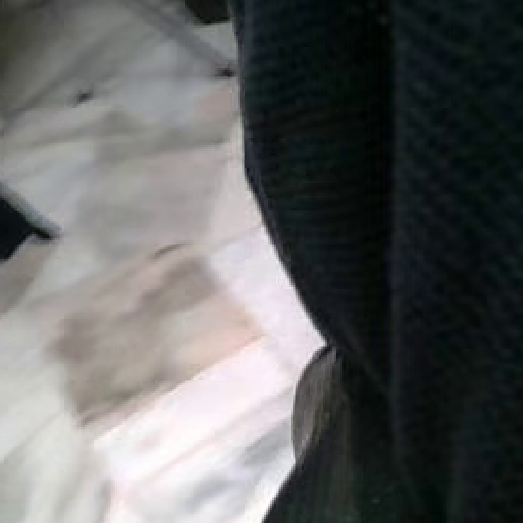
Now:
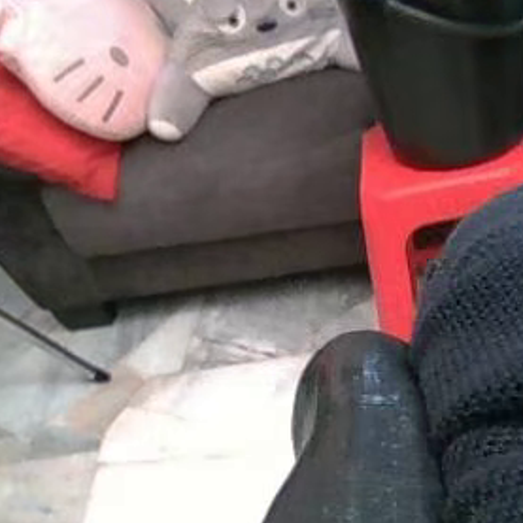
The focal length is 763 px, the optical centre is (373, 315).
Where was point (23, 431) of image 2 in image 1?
[156, 124]
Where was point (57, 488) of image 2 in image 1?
[186, 179]
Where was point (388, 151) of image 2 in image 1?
out of view
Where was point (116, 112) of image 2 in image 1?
out of view
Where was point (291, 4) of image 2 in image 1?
out of view
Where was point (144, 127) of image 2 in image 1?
out of view
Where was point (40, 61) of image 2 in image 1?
out of view
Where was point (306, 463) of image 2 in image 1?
on the gripper
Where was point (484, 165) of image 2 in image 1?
out of view
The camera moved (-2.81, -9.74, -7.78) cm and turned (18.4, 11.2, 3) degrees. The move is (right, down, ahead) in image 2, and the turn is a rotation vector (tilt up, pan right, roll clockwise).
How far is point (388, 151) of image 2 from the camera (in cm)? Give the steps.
In image 1: out of view, so can't triangulate
Depth by eye ≈ 119.0 cm
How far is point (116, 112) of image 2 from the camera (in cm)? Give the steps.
In image 1: out of view, so can't triangulate
Depth by eye ≈ 134.6 cm
